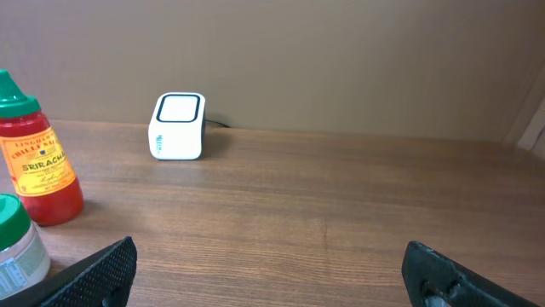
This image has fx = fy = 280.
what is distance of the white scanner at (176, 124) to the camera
About 0.479 m
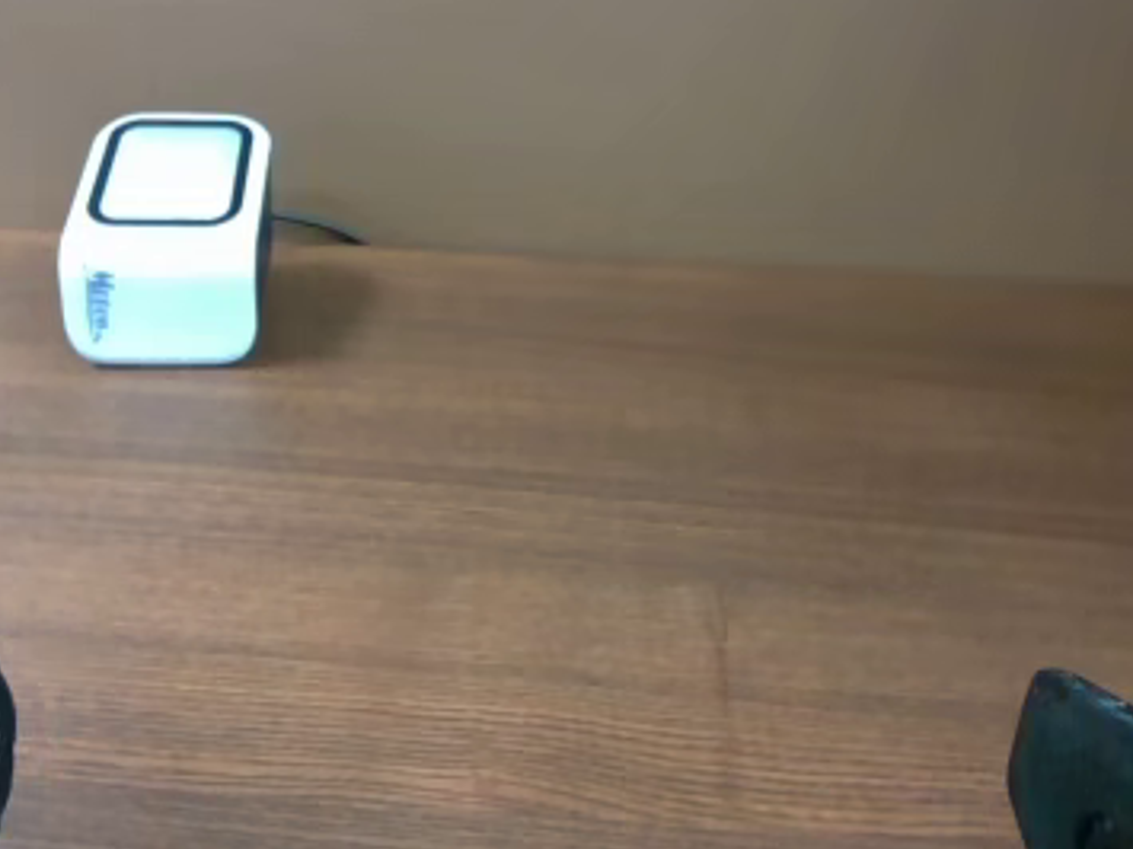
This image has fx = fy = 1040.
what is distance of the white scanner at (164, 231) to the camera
About 0.479 m
